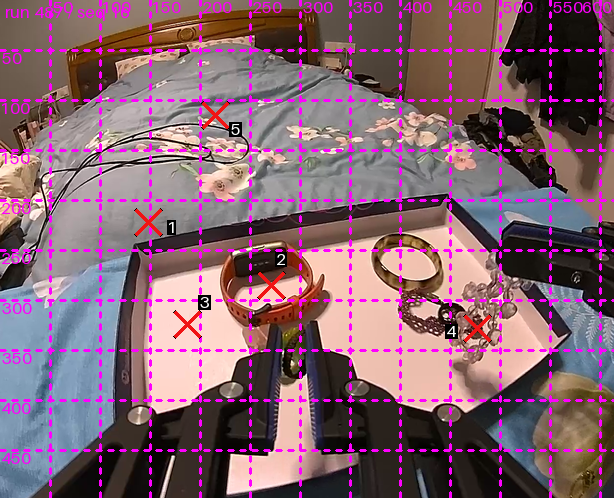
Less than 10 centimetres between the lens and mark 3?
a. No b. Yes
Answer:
a.
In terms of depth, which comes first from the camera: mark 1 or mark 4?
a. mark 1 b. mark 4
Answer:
b.
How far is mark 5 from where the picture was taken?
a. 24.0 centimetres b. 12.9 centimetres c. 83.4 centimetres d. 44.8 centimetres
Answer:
c.
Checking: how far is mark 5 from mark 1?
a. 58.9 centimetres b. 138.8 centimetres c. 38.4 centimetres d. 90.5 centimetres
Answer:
a.
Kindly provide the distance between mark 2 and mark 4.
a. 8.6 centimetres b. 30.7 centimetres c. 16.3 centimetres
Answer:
c.
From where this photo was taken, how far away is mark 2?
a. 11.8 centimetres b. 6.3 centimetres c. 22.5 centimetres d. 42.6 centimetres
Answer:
c.
